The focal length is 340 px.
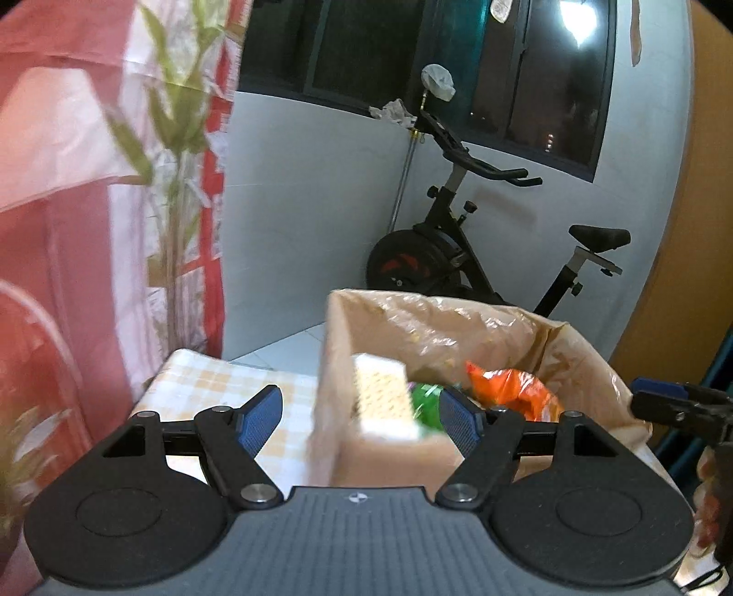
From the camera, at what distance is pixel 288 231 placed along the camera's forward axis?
4.036 ft

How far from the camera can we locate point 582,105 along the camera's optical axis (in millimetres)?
1063

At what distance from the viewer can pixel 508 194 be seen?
1345mm

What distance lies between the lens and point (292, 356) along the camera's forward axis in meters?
1.403

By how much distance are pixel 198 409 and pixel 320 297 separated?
1.118 meters

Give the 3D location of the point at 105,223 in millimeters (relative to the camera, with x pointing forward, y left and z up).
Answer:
(304, 289, 101)

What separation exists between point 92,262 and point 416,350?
378mm

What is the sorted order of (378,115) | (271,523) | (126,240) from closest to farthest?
1. (271,523)
2. (126,240)
3. (378,115)

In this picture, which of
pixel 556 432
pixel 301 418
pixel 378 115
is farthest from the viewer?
pixel 378 115

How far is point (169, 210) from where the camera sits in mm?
459

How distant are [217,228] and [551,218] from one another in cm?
127.5

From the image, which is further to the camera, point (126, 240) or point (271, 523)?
point (126, 240)

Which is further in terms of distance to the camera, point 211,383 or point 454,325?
point 211,383

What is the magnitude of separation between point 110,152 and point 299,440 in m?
0.423

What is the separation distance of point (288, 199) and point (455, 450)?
1139 millimetres

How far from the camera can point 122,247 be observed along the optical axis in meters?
0.353

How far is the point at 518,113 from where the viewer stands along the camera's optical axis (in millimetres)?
1305

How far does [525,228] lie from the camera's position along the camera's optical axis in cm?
133.5

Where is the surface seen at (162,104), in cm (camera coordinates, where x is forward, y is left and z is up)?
(34.4, 26.4, 28.0)

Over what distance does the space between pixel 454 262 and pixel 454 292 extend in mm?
135

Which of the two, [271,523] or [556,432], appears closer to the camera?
[271,523]

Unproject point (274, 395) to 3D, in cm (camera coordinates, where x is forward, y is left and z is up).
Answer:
(12.4, 3.2, -3.1)

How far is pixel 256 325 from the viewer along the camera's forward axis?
1300 mm
